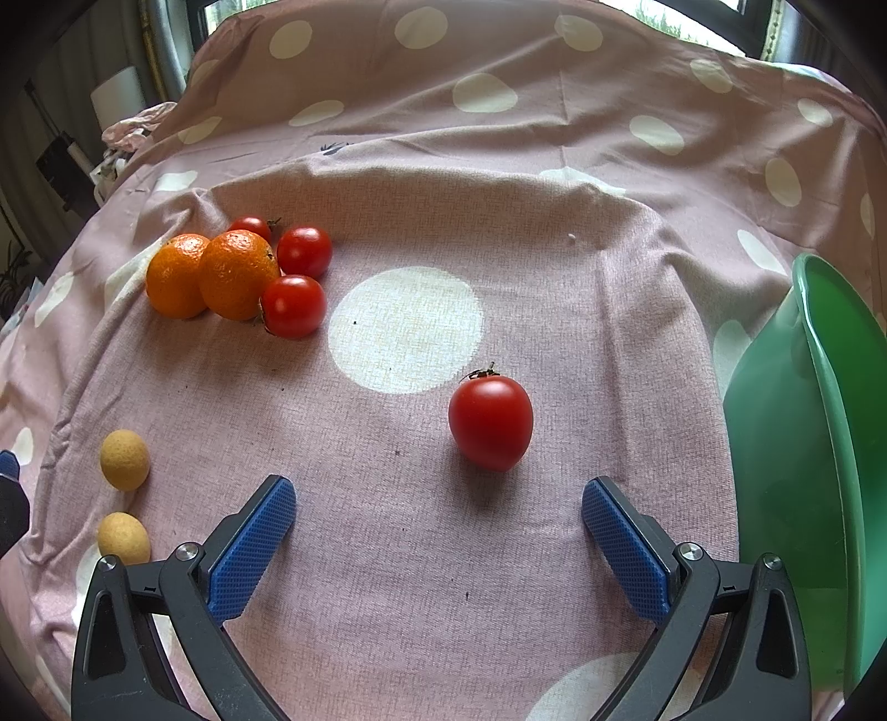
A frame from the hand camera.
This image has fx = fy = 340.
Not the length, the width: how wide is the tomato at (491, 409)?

About 28 mm

